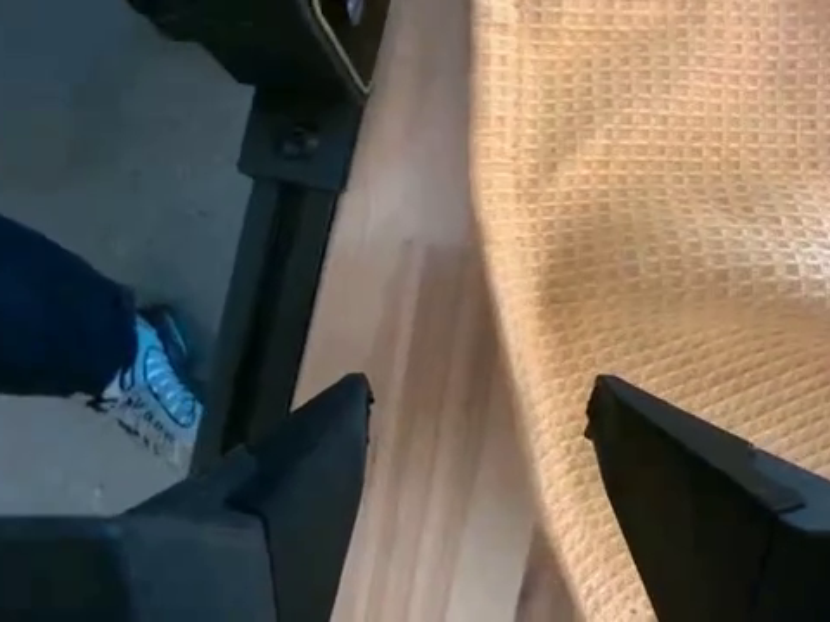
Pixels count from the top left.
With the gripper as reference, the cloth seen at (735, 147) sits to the right.
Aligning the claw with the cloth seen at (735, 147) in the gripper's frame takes 56 mm right and 46 mm up.
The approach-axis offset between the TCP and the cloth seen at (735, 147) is 37 mm.
